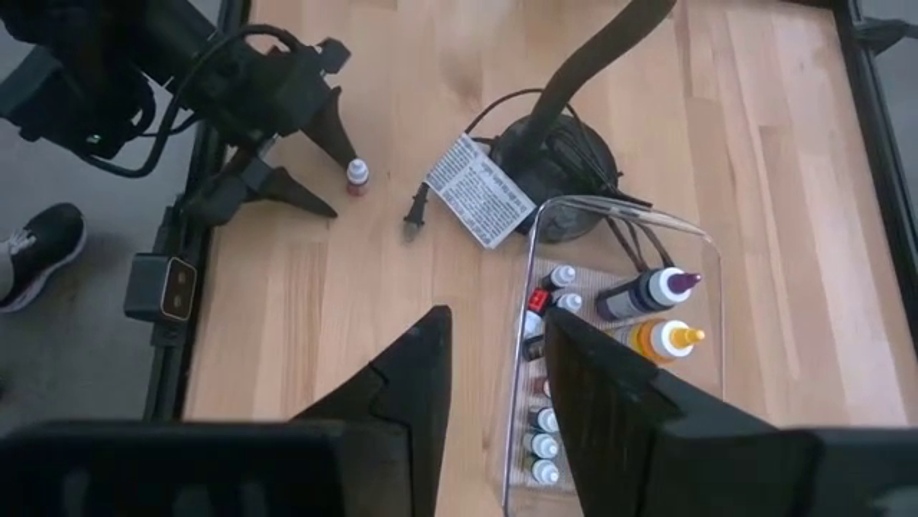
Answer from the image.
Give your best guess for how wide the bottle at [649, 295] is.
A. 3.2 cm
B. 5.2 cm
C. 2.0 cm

A

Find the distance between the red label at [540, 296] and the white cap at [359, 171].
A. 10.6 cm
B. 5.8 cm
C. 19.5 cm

C

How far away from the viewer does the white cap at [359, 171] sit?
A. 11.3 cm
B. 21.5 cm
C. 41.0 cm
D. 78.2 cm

C

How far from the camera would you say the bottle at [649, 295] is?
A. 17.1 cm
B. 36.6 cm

B

